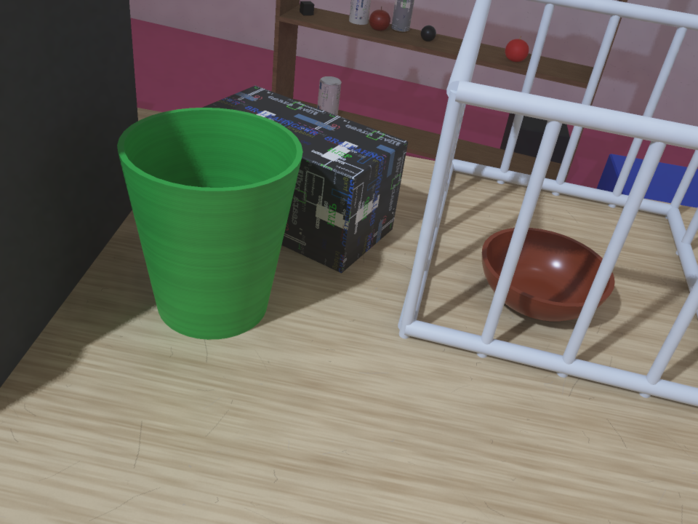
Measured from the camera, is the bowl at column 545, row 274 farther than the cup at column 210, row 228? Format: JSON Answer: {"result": true}
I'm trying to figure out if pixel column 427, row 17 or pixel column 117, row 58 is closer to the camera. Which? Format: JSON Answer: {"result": "pixel column 117, row 58"}
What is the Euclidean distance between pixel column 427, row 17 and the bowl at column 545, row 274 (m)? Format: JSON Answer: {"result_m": 2.930}
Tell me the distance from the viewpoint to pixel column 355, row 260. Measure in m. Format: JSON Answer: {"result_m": 0.443}
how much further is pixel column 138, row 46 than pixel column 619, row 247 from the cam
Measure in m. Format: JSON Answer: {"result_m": 2.972}
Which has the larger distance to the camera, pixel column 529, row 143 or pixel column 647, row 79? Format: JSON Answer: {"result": "pixel column 647, row 79"}
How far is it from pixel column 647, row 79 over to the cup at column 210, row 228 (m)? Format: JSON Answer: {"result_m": 3.106}
